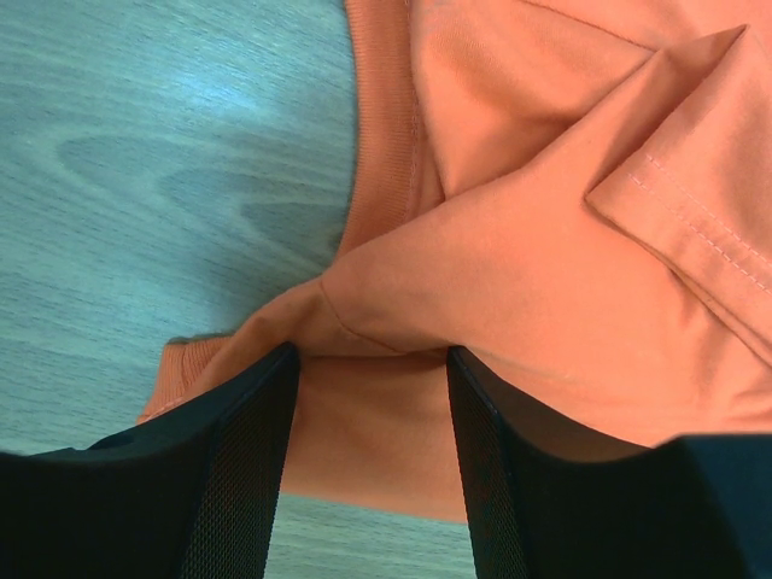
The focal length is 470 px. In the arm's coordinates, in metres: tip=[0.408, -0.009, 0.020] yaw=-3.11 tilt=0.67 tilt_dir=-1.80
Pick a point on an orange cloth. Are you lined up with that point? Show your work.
Orange cloth: at (561, 216)
Going straight down, the gripper lands at: (370, 347)
Gap right in the image ≈ 0.061 m
Gap up in the image ≈ 0.039 m
Image right, in the arm's axes = (cos(yaw), sin(yaw)) = (cos(-3.11), sin(-3.11)) = (-1.000, -0.032)
Image up, in the arm's axes = (-sin(yaw), cos(yaw)) = (0.032, -1.000)
Move = gap right × image right + gap up × image up = 0.061 × (-1.000, -0.032) + 0.039 × (0.032, -1.000) = (-0.060, -0.041) m
Goal = tip + move = (0.408, -0.009) + (-0.060, -0.041) = (0.348, -0.050) m
Distance to move = √((-0.060)² + (-0.041)²) = 0.073 m
Lined up (within 0.02 m)? 0.073 ≥ 0.02, so no
